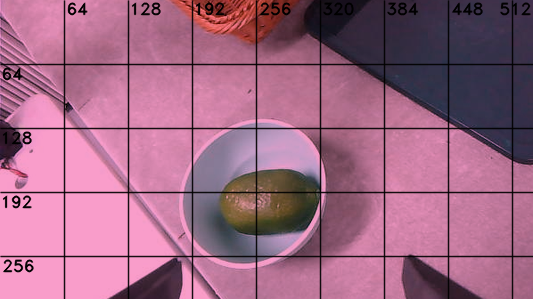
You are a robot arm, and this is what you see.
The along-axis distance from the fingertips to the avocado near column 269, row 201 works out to 6.7 in.
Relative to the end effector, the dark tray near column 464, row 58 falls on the right.
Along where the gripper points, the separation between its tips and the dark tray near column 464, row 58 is 10.1 in.
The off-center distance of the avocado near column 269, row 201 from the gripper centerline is 0.7 in to the left.
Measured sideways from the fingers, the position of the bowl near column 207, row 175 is 2.9 in to the left.
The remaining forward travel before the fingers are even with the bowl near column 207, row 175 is 8.3 in.
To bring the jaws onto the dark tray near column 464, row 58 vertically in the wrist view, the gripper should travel 1.5 in up.
